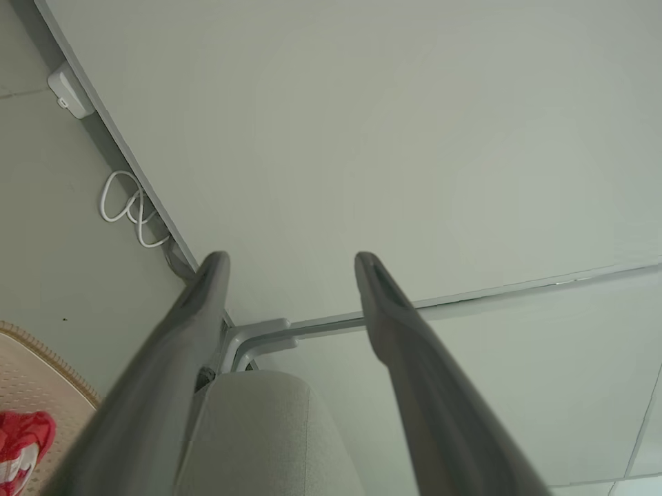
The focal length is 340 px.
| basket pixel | 11,344 |
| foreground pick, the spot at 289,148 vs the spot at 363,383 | The spot at 289,148. |
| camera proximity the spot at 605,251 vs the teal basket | No teal basket in this image. |
